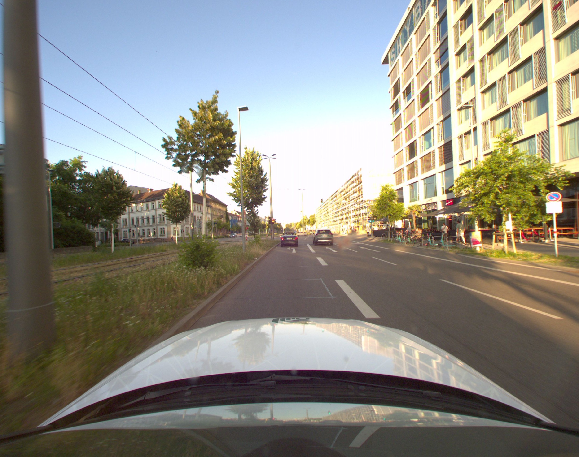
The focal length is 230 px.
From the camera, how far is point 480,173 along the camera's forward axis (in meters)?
11.6

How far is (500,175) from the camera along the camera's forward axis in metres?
11.6

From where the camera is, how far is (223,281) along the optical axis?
6.28m

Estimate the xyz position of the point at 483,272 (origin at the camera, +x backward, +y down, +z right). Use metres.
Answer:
(-7.96, 1.50, 6.66)

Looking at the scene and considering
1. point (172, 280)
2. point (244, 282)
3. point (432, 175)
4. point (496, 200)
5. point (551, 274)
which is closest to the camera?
point (172, 280)

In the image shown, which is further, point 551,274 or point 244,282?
point 551,274

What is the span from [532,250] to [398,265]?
8999mm

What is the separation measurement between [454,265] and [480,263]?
1.57 metres

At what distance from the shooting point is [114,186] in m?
17.6

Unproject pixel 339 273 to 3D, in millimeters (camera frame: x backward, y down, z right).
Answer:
(-7983, 1562, 1729)

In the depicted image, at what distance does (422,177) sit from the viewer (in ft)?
112

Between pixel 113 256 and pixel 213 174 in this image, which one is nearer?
pixel 213 174

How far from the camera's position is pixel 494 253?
1189cm

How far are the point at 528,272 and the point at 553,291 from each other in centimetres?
297

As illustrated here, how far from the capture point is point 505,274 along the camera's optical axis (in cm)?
741

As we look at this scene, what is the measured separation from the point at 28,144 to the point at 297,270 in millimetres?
7343

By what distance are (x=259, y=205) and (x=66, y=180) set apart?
51.8m

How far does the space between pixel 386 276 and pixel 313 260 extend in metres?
4.66

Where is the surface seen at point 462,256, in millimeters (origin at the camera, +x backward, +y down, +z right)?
(-12295, 1490, 9219)

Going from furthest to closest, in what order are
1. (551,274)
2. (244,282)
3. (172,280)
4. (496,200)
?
(496,200) → (551,274) → (244,282) → (172,280)

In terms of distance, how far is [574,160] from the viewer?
14.2m

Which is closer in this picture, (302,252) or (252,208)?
(302,252)

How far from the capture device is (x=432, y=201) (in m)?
31.8
